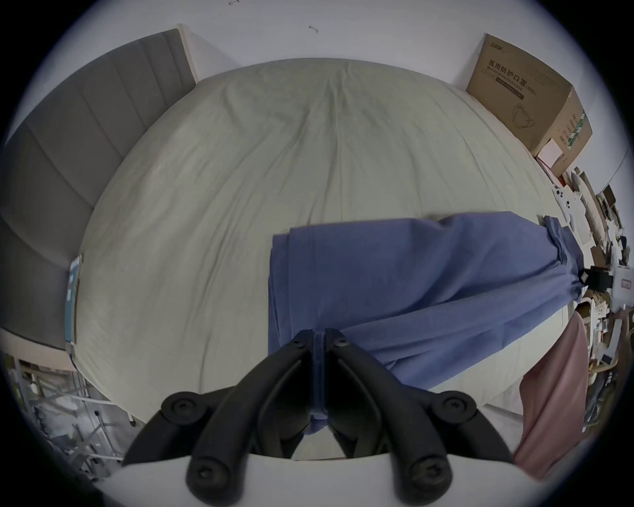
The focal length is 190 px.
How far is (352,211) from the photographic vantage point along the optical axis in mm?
177

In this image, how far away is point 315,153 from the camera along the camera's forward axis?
213 millimetres

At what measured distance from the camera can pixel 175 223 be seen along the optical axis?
0.174 meters

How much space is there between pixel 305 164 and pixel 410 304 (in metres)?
0.186

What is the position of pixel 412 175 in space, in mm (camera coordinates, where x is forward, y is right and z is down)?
(202, 119, -99)

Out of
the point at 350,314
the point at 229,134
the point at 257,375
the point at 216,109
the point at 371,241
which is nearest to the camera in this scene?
the point at 257,375

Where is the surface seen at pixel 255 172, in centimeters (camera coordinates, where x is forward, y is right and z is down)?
(20.0, -7.2, -9.6)

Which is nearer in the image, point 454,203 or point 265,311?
point 265,311

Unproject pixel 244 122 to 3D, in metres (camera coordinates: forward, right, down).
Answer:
(0.254, -0.125, -0.225)

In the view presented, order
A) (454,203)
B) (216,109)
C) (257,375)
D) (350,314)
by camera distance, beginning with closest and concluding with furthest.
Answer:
1. (257,375)
2. (350,314)
3. (454,203)
4. (216,109)

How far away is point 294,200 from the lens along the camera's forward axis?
182 millimetres

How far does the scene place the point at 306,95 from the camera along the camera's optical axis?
30.0 cm

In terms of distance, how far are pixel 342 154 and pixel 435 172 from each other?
0.131 m

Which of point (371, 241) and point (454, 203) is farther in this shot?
point (454, 203)

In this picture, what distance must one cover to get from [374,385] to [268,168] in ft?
0.732

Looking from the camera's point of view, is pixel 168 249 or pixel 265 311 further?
pixel 168 249

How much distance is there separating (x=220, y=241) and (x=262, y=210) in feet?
0.167

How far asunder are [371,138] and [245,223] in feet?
0.694

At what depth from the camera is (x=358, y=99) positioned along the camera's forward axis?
0.964ft

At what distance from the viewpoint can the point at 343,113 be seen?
26.1cm

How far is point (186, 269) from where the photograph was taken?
153 millimetres

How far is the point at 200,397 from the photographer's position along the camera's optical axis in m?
0.048

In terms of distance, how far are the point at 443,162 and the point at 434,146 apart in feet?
0.137
